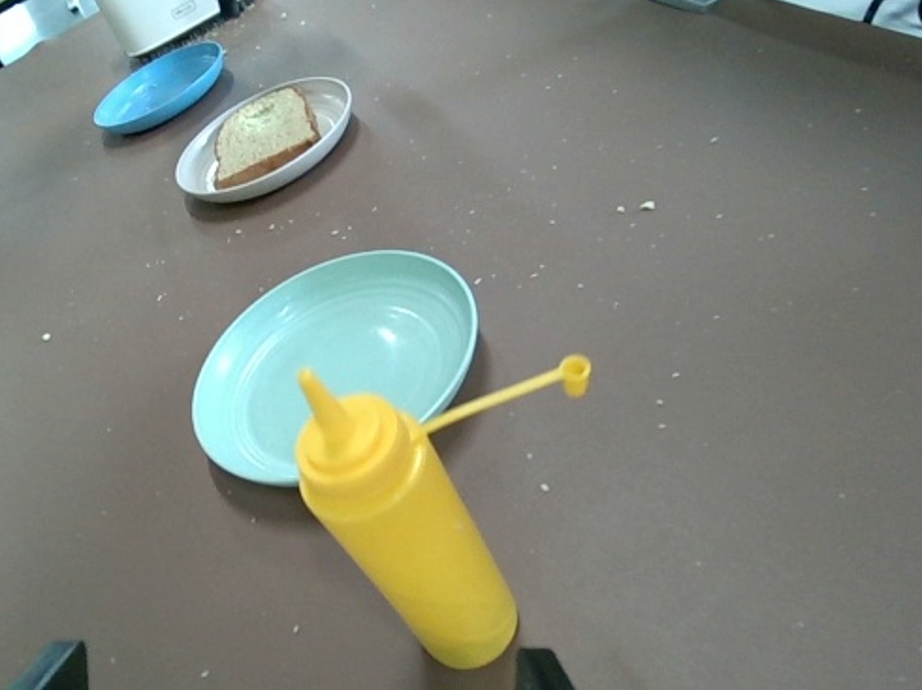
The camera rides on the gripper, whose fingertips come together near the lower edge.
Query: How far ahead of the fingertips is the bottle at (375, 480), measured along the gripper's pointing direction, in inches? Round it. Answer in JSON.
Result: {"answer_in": 3}
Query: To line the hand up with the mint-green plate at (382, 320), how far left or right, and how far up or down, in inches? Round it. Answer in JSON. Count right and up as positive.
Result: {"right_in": 1, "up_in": 3}
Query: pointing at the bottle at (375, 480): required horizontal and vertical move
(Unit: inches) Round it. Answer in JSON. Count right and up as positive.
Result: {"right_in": 1, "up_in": 1}
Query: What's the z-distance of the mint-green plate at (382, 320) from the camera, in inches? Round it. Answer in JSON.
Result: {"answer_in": 20}
